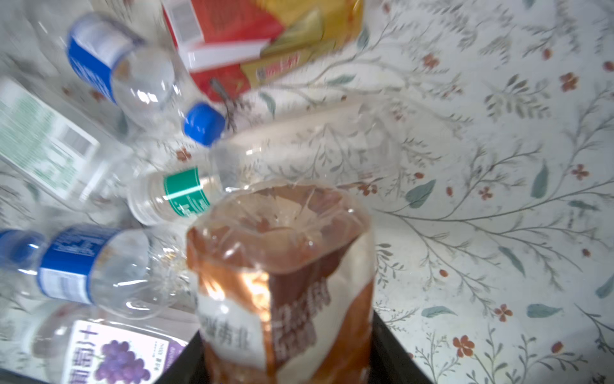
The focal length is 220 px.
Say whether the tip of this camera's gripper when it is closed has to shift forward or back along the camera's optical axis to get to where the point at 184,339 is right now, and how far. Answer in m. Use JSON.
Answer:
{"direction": "forward", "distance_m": 0.074}

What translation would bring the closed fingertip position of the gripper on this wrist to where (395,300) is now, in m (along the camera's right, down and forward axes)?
(0.094, 0.048, 0.107)

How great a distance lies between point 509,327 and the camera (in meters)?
0.20

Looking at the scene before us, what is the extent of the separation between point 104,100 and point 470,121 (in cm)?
36.4

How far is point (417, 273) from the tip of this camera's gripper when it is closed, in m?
0.16

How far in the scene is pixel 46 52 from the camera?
0.23m

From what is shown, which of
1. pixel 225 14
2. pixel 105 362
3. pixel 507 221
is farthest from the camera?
pixel 507 221

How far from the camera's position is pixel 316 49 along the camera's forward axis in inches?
6.91

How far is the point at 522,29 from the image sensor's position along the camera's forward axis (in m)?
0.20

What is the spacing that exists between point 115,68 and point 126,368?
0.711ft

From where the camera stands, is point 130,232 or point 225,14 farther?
point 130,232

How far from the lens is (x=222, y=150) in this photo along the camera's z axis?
21.4 centimetres

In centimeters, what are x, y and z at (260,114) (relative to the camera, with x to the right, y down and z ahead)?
(-3.5, -6.8, 21.3)

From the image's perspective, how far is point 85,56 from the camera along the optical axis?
162 millimetres

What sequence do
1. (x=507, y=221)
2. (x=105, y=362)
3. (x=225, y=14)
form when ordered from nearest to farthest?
(x=225, y=14) → (x=105, y=362) → (x=507, y=221)

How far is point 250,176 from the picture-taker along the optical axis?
0.695ft

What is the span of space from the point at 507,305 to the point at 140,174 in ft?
1.21

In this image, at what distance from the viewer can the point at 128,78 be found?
161mm

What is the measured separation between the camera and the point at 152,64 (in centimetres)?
16.1

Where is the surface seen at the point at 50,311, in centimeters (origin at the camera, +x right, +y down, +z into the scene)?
(-20.7, 9.8, 18.0)

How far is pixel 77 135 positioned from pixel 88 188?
0.139 ft

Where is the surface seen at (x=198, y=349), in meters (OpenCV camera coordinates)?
(-0.030, 0.046, 0.065)

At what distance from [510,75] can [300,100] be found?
20.1cm

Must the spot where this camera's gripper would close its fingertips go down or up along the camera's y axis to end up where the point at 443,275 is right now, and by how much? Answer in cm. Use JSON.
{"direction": "down", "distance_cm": 2.7}

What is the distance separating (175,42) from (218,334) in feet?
0.57

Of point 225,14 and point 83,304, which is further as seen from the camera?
point 83,304

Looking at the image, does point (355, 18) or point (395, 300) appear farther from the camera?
point (395, 300)
